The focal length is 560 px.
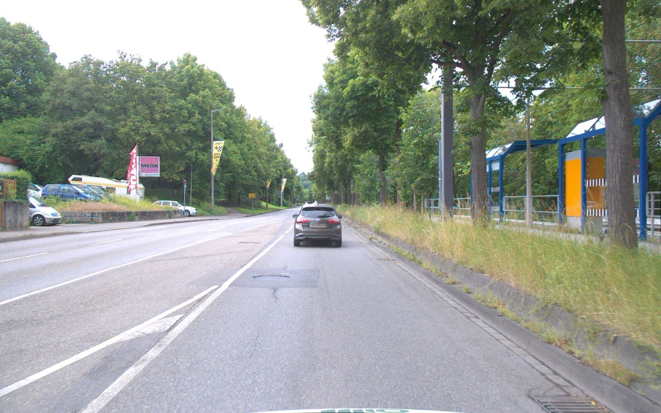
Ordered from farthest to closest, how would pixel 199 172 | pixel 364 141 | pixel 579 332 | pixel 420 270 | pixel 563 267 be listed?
pixel 199 172, pixel 364 141, pixel 420 270, pixel 563 267, pixel 579 332

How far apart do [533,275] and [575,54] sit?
4.48 metres

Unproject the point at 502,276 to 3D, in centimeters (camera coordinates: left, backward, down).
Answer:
(-261, -871, 110)

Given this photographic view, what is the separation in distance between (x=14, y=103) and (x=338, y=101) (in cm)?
4700

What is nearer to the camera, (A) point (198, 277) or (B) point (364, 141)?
(A) point (198, 277)

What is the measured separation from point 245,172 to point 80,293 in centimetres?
7144

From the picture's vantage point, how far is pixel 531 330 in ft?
20.8

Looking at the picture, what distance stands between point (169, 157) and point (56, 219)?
3143 cm

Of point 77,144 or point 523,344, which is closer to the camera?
point 523,344

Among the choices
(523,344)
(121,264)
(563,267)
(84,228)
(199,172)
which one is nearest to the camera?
(523,344)

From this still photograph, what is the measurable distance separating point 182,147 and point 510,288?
55432 millimetres

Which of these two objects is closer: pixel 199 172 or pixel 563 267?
pixel 563 267

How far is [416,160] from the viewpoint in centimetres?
2622

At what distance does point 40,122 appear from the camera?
5804 centimetres

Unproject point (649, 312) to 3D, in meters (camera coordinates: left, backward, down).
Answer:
(-2.79, -4.94, 0.93)

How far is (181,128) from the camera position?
59.2 m

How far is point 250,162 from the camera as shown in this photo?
79816 millimetres

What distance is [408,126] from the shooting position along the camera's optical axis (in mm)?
26290

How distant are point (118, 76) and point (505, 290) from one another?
5728 cm

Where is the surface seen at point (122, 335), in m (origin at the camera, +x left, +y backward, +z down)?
(2.42, -6.28, 1.43)

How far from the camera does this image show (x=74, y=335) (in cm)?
636

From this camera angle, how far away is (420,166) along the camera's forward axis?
25447mm

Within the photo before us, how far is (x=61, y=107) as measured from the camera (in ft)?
195
